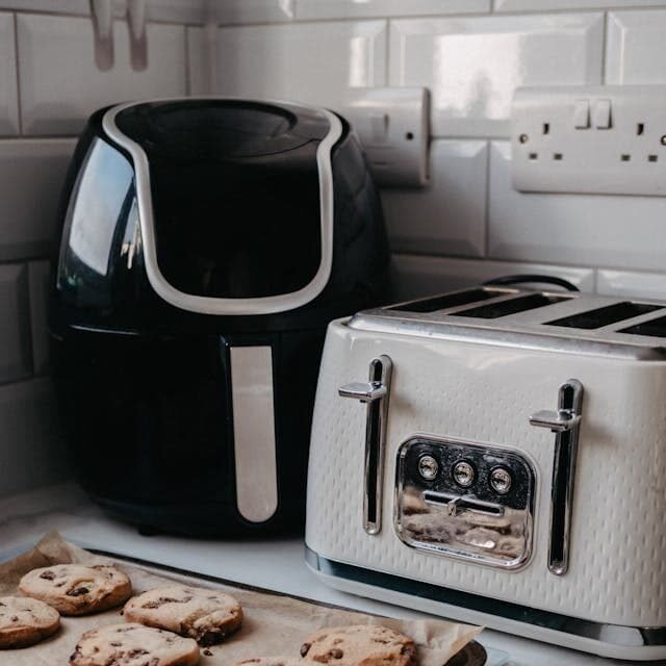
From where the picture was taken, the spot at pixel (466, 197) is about 1498 millimeters away.
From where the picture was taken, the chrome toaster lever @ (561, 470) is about 1136 millimeters away.
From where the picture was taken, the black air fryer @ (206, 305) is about 1296 millimeters away.
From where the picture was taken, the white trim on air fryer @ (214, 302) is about 1297 millimeters away.
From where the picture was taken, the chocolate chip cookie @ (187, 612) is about 1186 millimeters away.
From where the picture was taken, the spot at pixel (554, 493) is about 1140 millimeters away.
